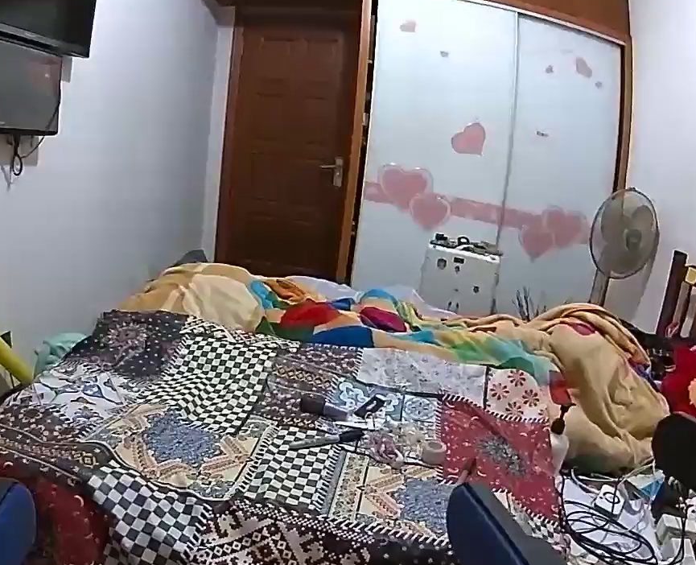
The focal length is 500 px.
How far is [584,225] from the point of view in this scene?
259.7 cm

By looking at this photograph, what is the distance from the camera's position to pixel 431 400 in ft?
3.008

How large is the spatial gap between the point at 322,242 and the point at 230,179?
0.754m

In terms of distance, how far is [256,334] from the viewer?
3.369ft

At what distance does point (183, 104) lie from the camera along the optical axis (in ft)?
8.787

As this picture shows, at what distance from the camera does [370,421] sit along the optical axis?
822 mm

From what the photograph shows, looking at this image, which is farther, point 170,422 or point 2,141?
point 2,141

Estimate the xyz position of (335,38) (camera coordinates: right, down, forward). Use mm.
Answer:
(-7, -1625, 3018)

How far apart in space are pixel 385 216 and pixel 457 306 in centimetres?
64.1

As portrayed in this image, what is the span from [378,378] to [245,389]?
0.260m

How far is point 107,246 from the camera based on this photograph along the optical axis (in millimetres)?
2020

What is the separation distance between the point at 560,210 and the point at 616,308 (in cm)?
61.1

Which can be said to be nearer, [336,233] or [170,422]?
[170,422]

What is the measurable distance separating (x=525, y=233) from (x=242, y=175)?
1852mm

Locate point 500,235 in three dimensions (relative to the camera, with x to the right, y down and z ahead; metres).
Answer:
(0.842, -0.269, 2.630)

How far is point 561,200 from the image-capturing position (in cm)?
257.8

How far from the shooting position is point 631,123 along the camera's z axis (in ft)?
7.957

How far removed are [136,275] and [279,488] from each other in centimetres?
203.9

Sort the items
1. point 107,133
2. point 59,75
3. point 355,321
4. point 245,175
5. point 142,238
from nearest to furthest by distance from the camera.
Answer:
1. point 355,321
2. point 59,75
3. point 107,133
4. point 142,238
5. point 245,175

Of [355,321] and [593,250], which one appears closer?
[355,321]

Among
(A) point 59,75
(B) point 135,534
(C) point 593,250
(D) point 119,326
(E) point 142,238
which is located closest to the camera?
(B) point 135,534

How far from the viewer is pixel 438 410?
894mm

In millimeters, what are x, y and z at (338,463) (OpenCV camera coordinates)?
(-8, 263, 690)
